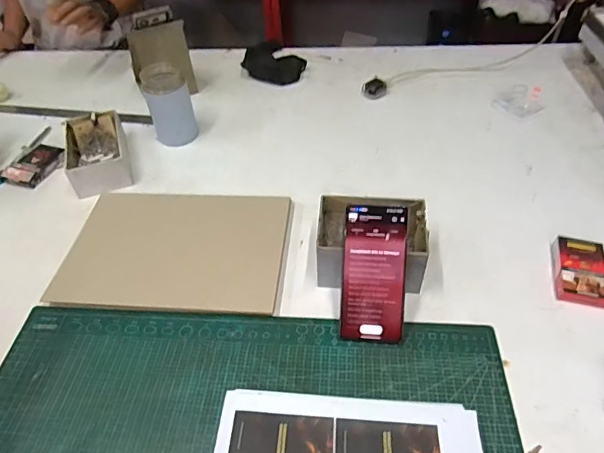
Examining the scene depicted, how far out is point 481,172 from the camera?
762 mm

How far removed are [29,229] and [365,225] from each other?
1.734 ft

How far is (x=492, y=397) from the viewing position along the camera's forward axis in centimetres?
48.2

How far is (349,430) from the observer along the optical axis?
419 mm

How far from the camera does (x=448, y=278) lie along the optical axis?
59.6 cm

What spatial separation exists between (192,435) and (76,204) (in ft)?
1.456

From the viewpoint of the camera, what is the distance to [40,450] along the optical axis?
1.544 feet

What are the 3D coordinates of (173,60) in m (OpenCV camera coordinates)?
(-0.253, -0.327, 0.879)

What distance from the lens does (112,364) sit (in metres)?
0.531

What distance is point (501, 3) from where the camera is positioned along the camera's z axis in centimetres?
165.5

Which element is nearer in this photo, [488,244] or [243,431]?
[243,431]

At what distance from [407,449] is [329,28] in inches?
76.54

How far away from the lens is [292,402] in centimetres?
44.0

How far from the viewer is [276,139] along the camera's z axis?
0.851 meters

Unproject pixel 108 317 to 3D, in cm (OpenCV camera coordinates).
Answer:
(-25.3, 11.8, 58.2)

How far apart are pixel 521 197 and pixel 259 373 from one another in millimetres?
502

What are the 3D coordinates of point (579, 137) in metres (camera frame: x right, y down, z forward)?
(0.499, -0.160, 0.801)

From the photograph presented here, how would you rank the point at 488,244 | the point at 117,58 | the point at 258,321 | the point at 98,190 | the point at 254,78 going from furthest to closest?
the point at 117,58, the point at 254,78, the point at 98,190, the point at 488,244, the point at 258,321

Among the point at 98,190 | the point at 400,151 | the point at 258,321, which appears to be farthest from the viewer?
the point at 400,151

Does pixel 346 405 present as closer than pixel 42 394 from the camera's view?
Yes

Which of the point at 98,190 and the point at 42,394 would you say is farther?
the point at 98,190

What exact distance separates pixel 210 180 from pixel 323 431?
480 millimetres

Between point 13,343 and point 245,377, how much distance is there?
0.301 meters
